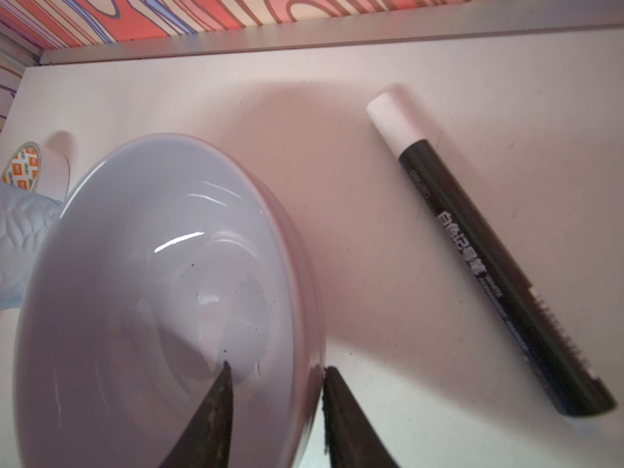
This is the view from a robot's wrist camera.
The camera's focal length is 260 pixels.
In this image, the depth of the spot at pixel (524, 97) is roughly 13.0cm.
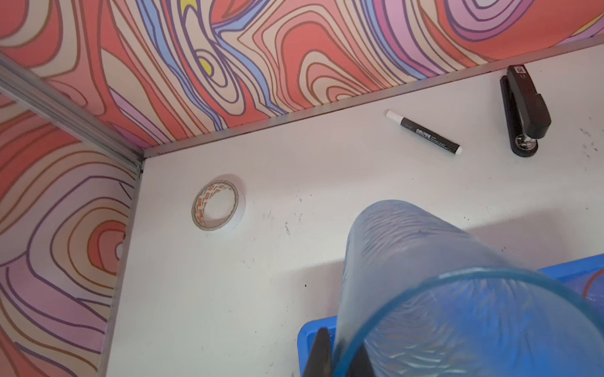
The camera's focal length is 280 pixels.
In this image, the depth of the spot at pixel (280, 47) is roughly 48.5cm.
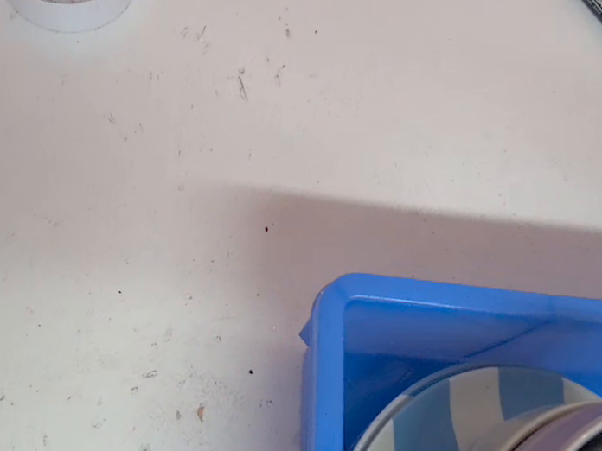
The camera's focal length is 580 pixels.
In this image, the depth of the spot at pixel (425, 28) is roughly 44.1cm.
